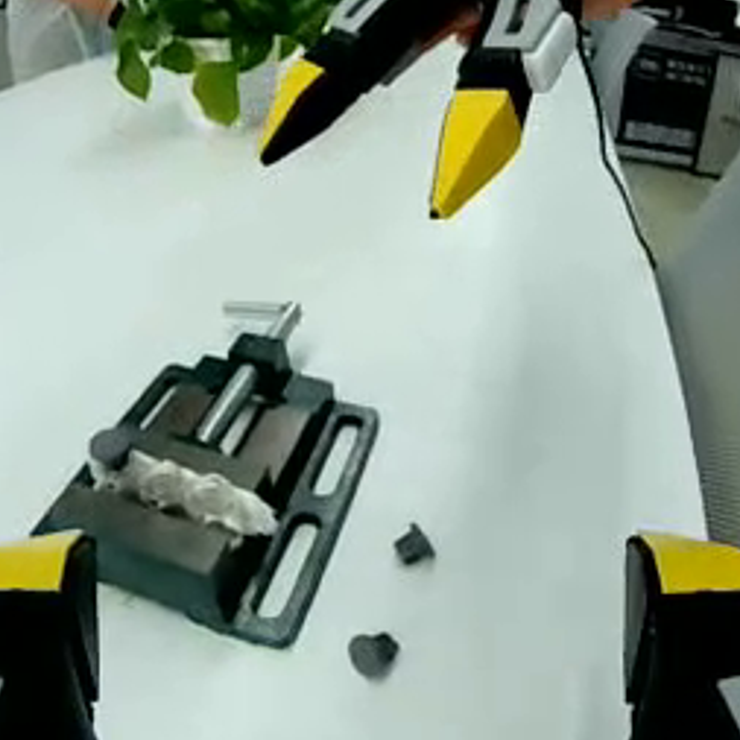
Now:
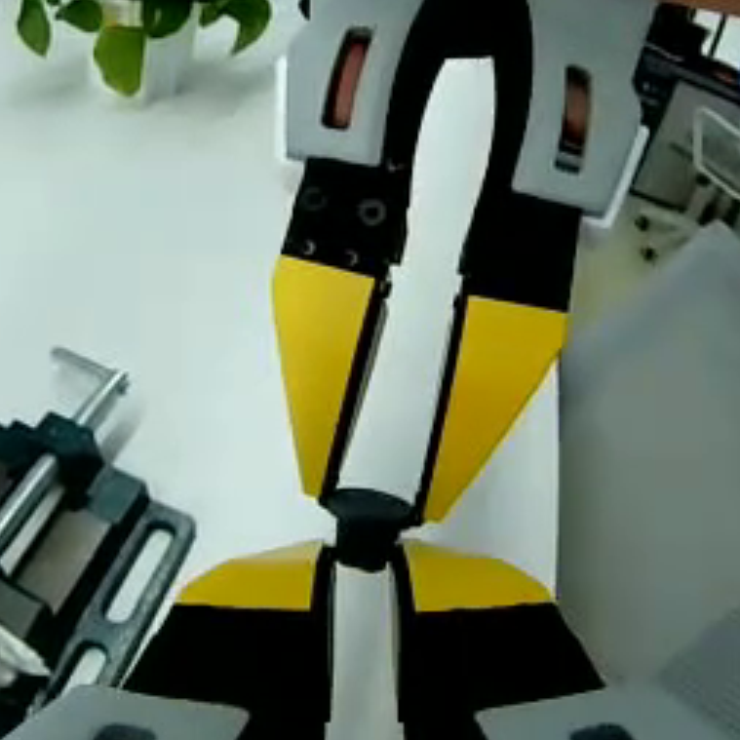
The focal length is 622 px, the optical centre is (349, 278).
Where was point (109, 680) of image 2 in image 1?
[325, 539]
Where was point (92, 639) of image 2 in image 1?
[304, 511]
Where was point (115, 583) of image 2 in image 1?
[317, 466]
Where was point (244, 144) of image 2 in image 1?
[342, 150]
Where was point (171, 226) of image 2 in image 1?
[298, 215]
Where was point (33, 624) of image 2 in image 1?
[258, 485]
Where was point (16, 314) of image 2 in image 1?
[178, 292]
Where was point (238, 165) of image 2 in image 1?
[342, 165]
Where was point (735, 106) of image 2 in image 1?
out of view
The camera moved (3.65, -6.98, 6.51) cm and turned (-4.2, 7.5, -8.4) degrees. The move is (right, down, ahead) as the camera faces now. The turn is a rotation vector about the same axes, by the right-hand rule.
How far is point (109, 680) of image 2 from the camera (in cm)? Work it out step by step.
Match in image 1: (325, 539)
Lens distortion: too large to triangulate
Depth by eye ≈ 20.1 cm
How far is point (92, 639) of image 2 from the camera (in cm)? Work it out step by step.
Match in image 1: (304, 511)
Lens distortion: too large to triangulate
Depth by eye ≈ 21.3 cm
